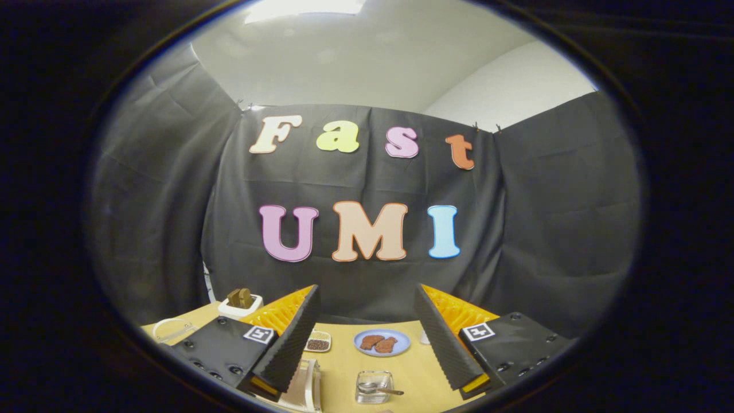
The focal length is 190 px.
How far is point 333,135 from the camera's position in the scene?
100.7cm

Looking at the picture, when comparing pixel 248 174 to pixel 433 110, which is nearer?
pixel 248 174

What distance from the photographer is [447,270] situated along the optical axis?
2.846ft

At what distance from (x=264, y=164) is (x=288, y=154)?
6.20 inches

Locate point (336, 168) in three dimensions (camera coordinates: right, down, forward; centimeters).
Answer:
(-17.9, -27.3, 95.7)

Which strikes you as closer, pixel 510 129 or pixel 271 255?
pixel 271 255

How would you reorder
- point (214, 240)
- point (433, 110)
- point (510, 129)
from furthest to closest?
point (433, 110) → point (510, 129) → point (214, 240)

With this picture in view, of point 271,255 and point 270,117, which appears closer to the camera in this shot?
point 271,255

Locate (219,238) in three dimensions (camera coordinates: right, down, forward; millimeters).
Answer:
(-848, 161, 793)

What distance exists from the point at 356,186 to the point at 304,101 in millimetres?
2191

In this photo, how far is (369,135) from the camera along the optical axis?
103.5 centimetres

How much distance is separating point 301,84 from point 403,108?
1543 millimetres

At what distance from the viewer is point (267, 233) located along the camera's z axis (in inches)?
33.28

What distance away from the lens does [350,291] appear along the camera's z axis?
832 mm

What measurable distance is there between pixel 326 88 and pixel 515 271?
2858 millimetres

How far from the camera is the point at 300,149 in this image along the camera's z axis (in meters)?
0.963

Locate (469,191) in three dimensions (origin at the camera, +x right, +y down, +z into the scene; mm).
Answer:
(593, -154, 1001)

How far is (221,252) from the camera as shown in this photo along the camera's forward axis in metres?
0.781

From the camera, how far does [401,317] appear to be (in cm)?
80.1

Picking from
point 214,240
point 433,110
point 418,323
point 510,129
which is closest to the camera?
point 418,323

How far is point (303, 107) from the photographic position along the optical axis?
1.049 metres

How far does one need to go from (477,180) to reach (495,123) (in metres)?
0.738

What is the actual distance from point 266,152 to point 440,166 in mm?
1033
